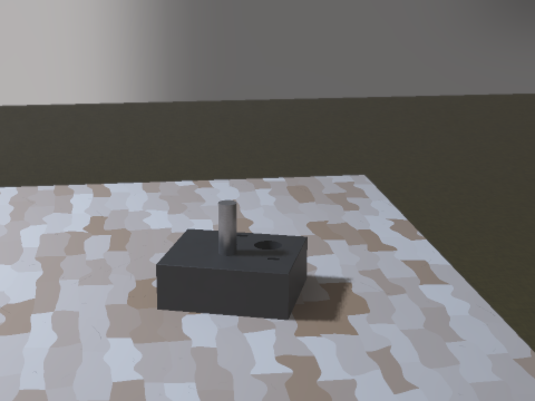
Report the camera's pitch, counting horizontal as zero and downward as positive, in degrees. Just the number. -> 16
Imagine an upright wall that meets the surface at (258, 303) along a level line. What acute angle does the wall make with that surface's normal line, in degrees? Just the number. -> 90
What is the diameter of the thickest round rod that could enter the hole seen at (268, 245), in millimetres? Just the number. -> 29
